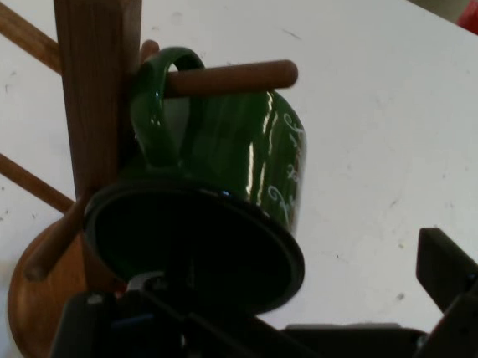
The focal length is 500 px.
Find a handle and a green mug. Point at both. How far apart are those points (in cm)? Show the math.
Handle: pixel (146, 104), depth: about 17.2 cm
Green mug: pixel (208, 190), depth: about 17.4 cm
Offset across the image: about 3.6 cm
Depth offset = 17.4 - 17.2 = 0.2 cm
Straight-line distance = sqrt(offset across the image^2 + depth offset^2) = sqrt(3.6^2 + 0.2^2) = 3.6 cm
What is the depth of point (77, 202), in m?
0.23
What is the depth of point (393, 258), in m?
0.46
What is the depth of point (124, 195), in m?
0.19
